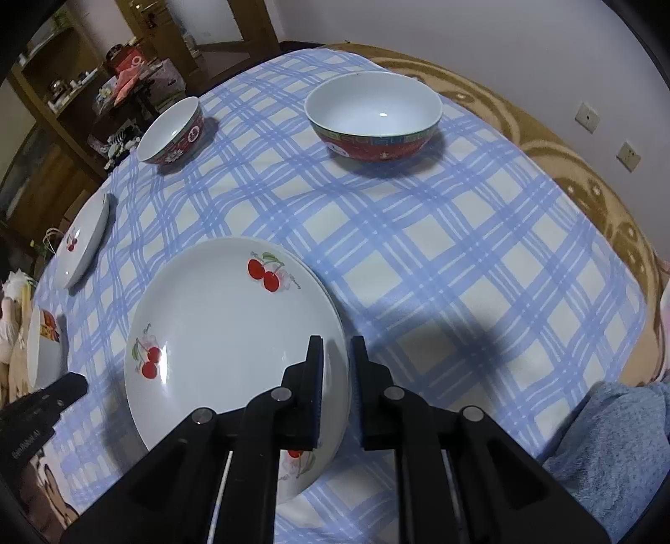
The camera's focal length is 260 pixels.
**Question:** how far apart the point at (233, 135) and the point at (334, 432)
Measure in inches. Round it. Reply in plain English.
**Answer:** Between the point at (233, 135) and the point at (334, 432), the distance is 13 in.

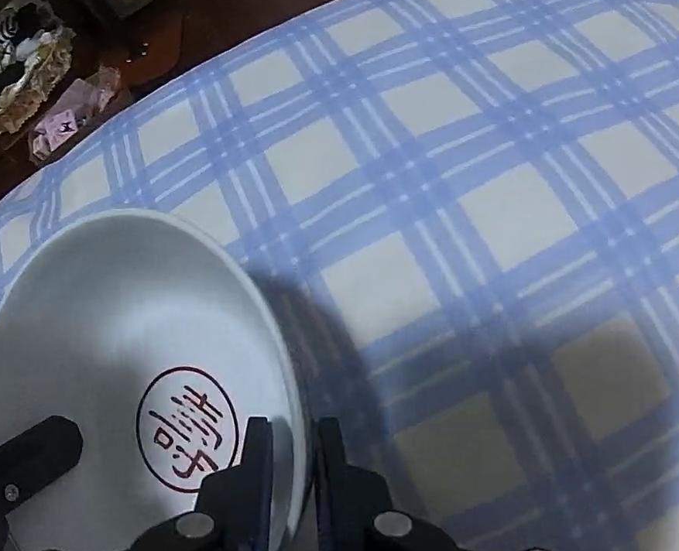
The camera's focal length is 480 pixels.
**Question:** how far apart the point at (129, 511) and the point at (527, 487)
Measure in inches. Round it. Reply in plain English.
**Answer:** Between the point at (129, 511) and the point at (527, 487), the distance is 5 in.

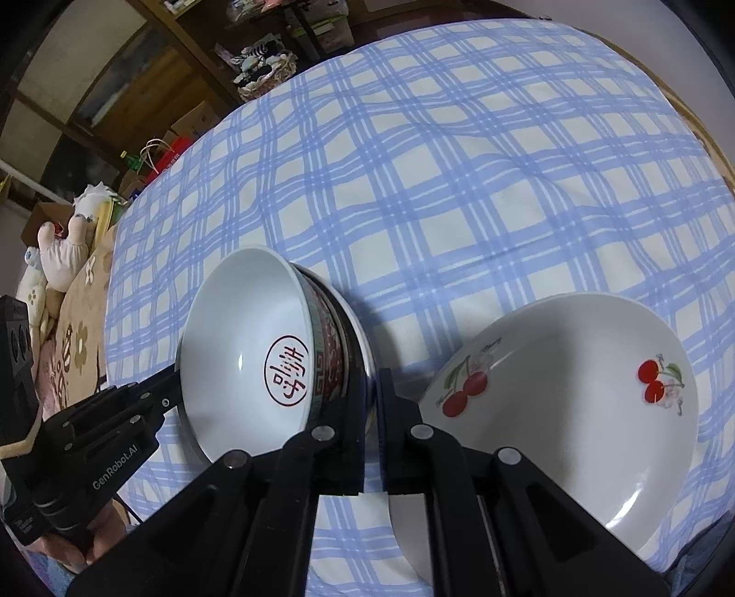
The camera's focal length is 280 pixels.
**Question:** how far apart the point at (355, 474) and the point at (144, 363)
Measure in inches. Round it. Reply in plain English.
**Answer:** Between the point at (355, 474) and the point at (144, 363), the distance is 13 in.

